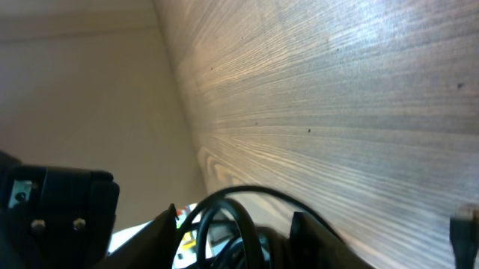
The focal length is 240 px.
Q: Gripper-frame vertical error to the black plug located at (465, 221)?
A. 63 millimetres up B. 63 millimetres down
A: B.
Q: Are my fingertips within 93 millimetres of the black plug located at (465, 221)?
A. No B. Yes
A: A.
